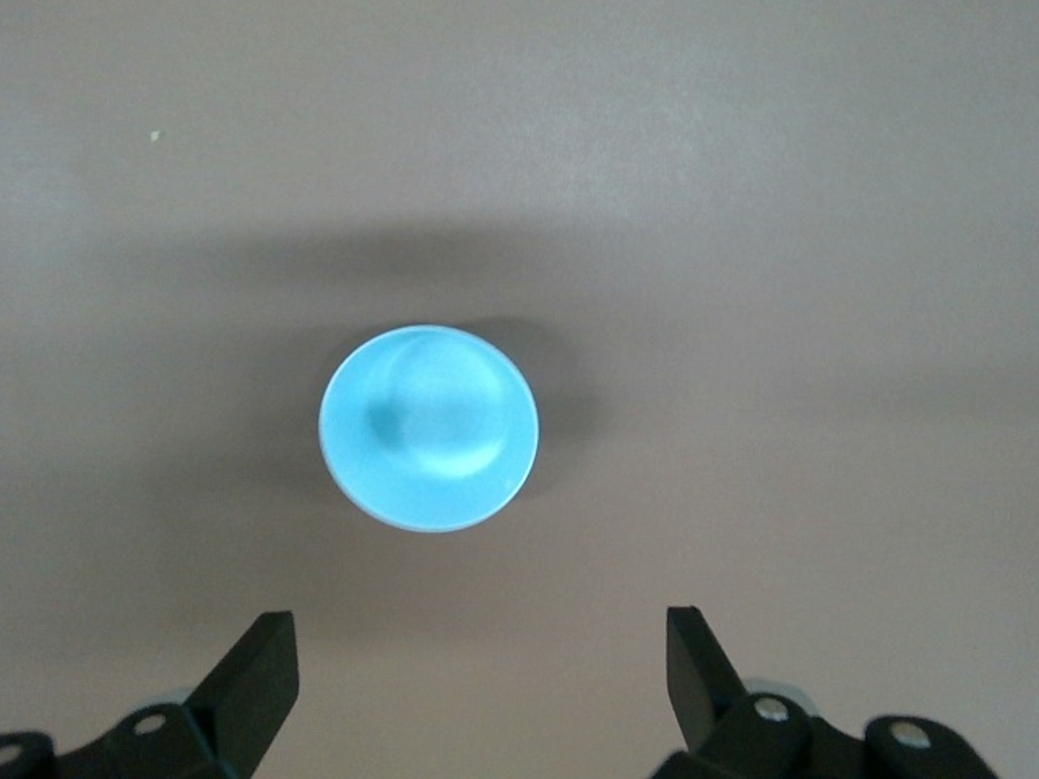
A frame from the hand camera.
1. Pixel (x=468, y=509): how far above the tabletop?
Its height is 3.7 cm.
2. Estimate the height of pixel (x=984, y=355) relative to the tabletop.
Its height is 0.0 cm.
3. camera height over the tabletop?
It's 37.2 cm up.
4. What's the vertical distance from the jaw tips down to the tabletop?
I'd estimate 23.1 cm.
